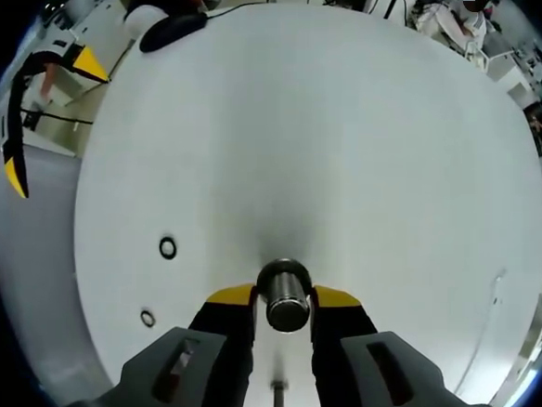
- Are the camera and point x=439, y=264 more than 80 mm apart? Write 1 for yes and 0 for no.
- 1
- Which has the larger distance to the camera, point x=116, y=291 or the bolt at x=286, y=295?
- Point x=116, y=291.
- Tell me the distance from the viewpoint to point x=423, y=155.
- 147 mm.
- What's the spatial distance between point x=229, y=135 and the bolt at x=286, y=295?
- 131 mm.
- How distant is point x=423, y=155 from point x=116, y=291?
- 337 mm.
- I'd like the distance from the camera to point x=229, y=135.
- 157 mm.
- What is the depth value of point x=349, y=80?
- 161 mm.
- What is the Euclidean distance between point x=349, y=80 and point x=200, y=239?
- 204 mm.
